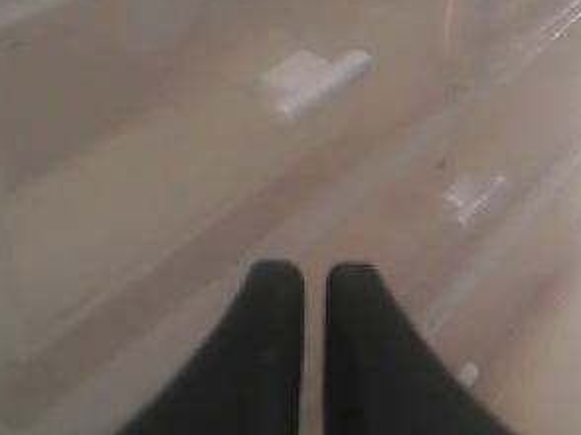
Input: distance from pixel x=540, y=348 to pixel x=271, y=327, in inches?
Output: It's about 12.3 in.
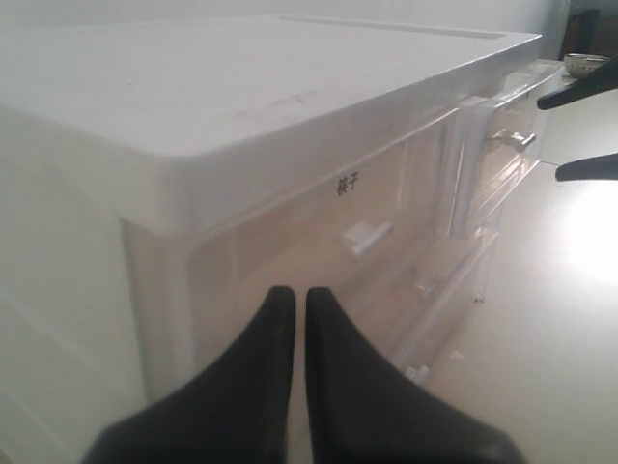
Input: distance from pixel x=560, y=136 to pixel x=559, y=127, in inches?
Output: It's about 2.8 in.
